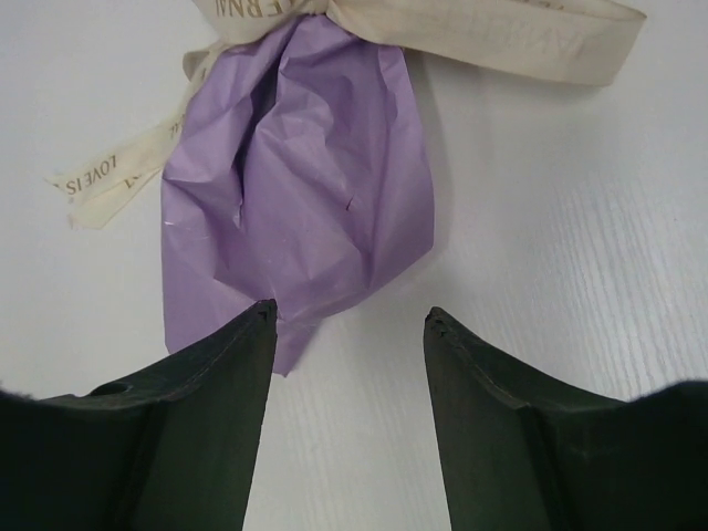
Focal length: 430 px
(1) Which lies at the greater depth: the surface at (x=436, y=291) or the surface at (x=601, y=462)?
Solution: The surface at (x=436, y=291).
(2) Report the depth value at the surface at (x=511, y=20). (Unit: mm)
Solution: Roughly 167 millimetres.
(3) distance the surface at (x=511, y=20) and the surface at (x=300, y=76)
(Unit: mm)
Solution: Roughly 87 millimetres.
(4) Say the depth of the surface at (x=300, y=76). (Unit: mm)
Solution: Roughly 181 millimetres.
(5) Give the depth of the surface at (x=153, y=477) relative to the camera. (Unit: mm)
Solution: Roughly 62 millimetres.
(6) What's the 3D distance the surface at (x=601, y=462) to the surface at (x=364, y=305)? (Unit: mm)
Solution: Roughly 182 millimetres.
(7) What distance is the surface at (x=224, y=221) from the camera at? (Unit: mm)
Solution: Roughly 202 millimetres.
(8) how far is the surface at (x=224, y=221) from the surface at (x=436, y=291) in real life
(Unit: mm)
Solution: Roughly 108 millimetres.
